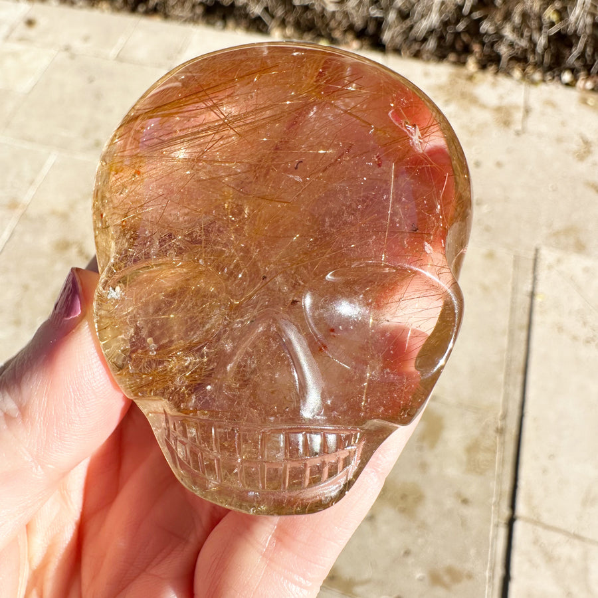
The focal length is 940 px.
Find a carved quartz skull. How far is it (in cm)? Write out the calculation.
Pixel: (280, 268)
Edge pixels: (260, 511), (299, 46)
Span in pixels = √((299 − 260)² + (511 − 46)²) = 467 px
Physical span ≈ 7.5 cm
Depth = focal length × physical span / span in pixels = 940 × 7.5 / 467 = 15.1 cm
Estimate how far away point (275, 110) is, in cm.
15.1
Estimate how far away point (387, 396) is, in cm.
15.1
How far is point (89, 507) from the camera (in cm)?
19.1
